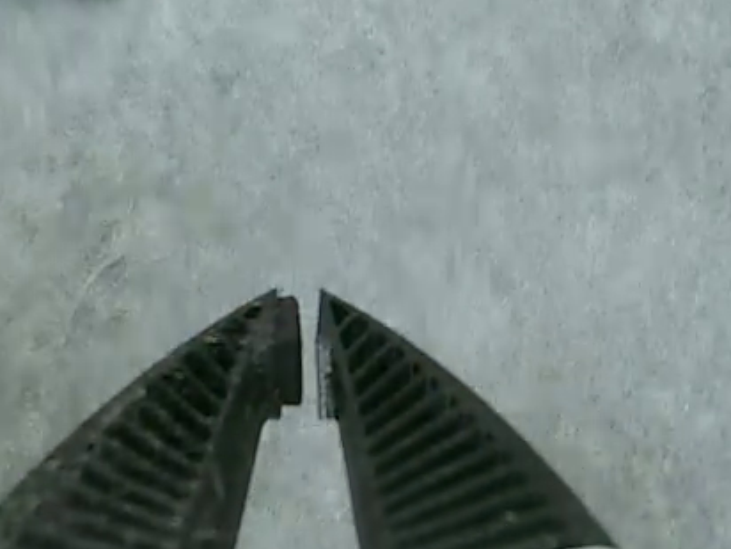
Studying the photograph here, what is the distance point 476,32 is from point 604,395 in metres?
0.133

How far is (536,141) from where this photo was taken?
286mm

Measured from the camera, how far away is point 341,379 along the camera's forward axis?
0.118m

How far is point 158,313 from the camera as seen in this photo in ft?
0.792

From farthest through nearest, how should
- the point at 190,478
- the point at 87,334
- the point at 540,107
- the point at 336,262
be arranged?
the point at 540,107 → the point at 336,262 → the point at 87,334 → the point at 190,478

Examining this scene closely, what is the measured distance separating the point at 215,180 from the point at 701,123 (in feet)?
0.605

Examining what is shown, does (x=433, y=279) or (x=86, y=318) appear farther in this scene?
(x=433, y=279)

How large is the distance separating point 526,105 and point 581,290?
0.221 ft

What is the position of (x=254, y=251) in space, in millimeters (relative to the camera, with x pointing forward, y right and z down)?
(252, -35, -7)

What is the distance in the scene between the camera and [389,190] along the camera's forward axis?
267 millimetres

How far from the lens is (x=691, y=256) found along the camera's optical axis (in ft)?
0.989

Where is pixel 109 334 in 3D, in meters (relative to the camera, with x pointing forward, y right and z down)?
(0.236, -0.076, 0.018)

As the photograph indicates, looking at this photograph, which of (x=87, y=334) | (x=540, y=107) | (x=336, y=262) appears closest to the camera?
(x=87, y=334)

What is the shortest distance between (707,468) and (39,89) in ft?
0.843

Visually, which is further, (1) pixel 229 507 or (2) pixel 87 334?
(2) pixel 87 334

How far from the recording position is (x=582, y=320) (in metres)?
0.285

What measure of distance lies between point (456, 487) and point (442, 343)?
17.4 cm

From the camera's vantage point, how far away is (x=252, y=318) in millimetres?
131

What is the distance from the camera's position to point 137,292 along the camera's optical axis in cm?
24.0

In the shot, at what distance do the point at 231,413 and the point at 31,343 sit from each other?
143mm

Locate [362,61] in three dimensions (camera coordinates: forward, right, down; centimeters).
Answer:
(26.8, -0.1, -7.2)

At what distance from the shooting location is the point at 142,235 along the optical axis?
242mm

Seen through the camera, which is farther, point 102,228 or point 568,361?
point 568,361
